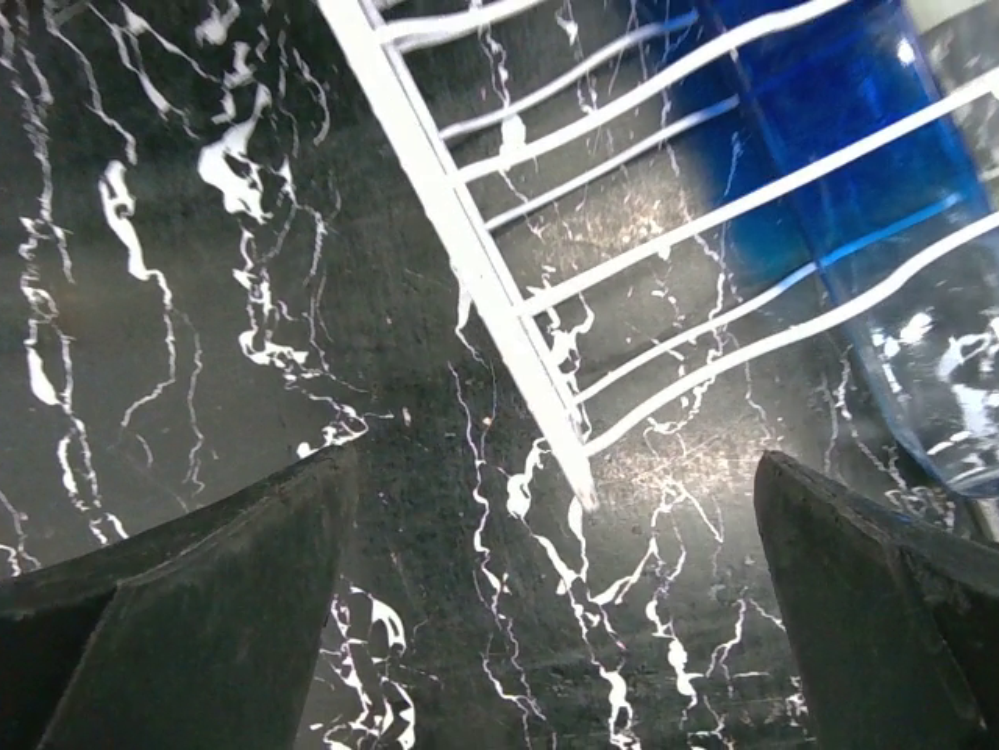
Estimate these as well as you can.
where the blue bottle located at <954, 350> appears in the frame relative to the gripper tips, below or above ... Above
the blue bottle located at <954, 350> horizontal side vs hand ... Right
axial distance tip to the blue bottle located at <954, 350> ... 3 inches
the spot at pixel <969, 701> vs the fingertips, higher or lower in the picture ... Lower
